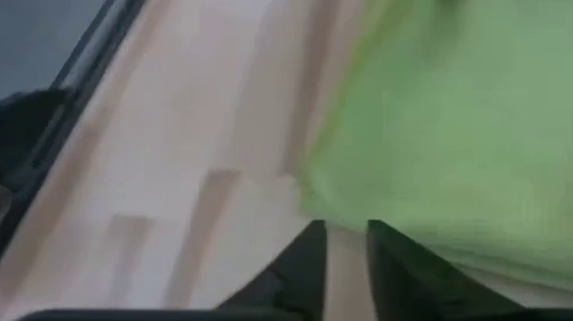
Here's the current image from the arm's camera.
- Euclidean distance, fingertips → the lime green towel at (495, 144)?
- Approximately 74 millimetres.
